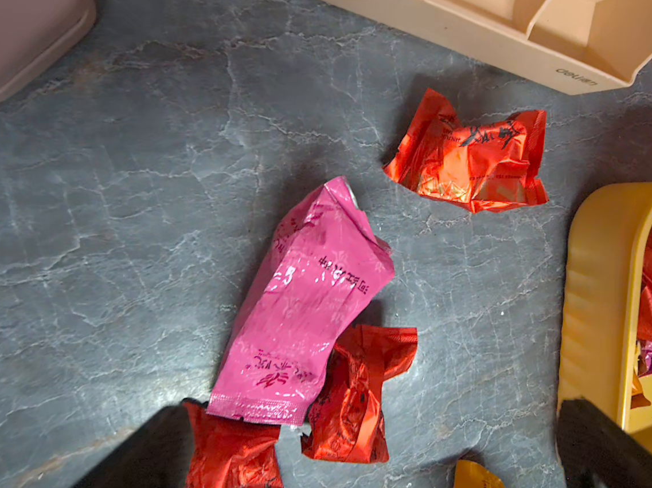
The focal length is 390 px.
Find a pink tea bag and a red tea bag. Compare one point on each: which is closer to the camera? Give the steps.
Pink tea bag: pixel (328, 266), depth ≈ 17.7 cm
Red tea bag: pixel (374, 352), depth ≈ 21.3 cm
Compare the depths: 17.7 < 21.3
Answer: pink tea bag
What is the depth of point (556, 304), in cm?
29.4
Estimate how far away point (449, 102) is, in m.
0.245
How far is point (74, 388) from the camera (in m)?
0.188
